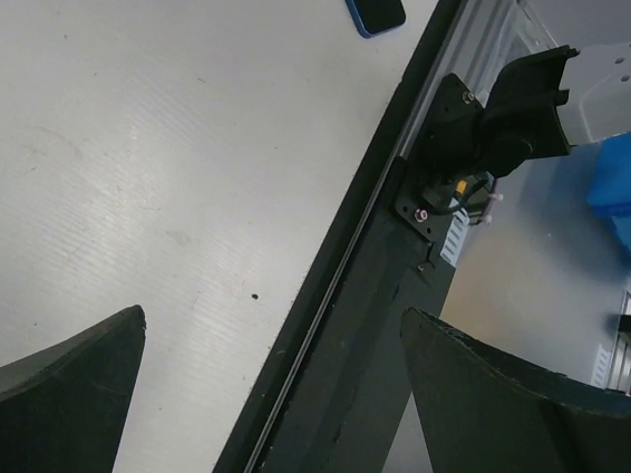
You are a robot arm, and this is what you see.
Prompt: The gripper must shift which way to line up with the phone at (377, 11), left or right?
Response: right

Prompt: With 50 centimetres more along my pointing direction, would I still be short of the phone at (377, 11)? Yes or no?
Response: no

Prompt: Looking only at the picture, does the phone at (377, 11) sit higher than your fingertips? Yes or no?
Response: yes

